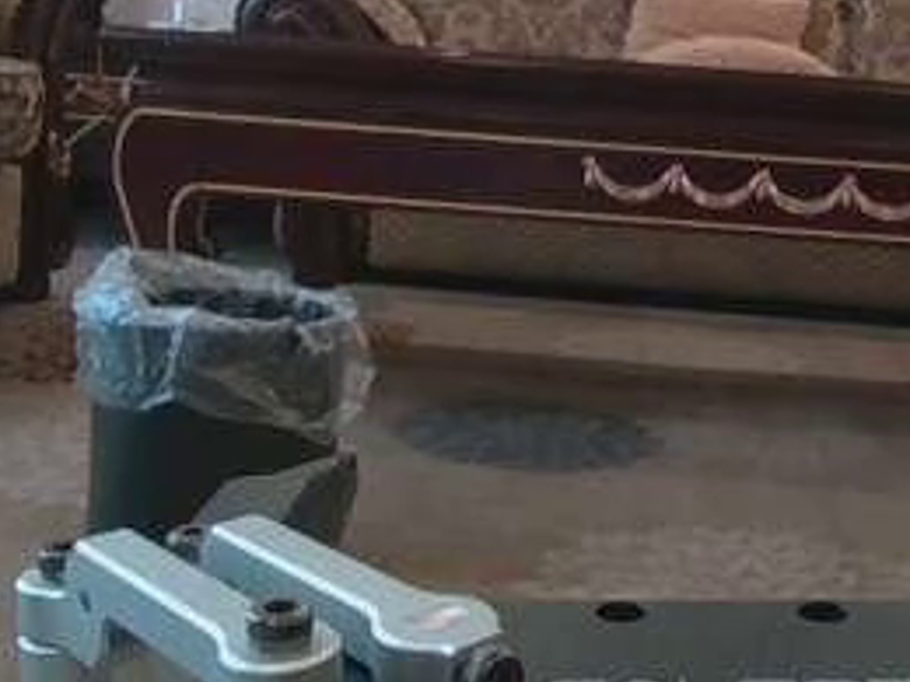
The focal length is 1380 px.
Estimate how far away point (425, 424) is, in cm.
188.1
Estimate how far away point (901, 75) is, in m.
3.496
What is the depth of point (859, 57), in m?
3.437
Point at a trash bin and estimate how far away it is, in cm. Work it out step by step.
Pixel: (222, 375)
Edges: (91, 396), (370, 378)
Span in the image = √((370 − 91)² + (396 − 378)²) = 280 px
Actual span ≈ 23.8 cm
Distance = focal length × actual span / span in the image = 1380 × 23.8 / 280 = 117.3 cm
